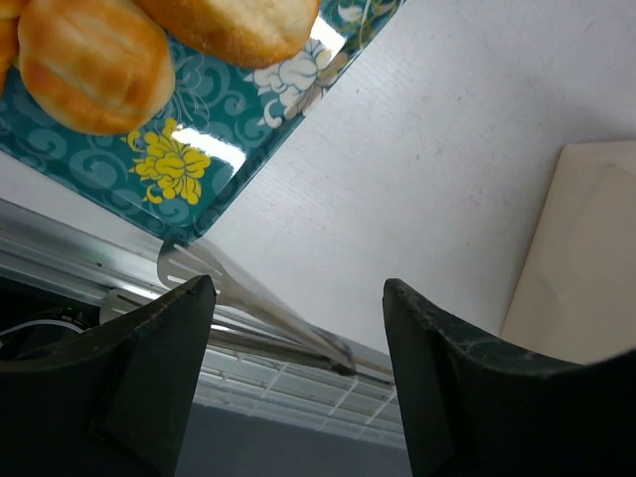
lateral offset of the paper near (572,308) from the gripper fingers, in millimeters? It comes to 251 millimeters right.
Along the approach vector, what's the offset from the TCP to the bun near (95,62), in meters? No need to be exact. 0.11 meters more.
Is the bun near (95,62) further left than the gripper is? Yes
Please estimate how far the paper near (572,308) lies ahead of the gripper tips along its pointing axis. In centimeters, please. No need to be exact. 10 centimeters more.
